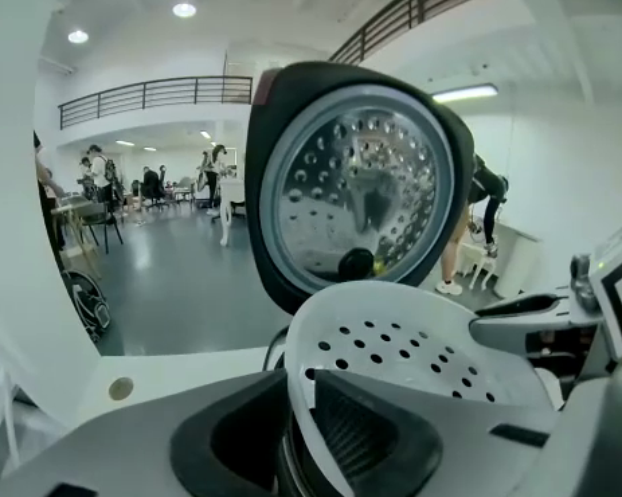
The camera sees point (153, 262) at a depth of 1.85 m.
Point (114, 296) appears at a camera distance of 1.26 m.
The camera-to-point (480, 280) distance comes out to 2.10 m.
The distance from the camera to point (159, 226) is 2.90 m.
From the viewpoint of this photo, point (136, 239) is 2.34 m away.
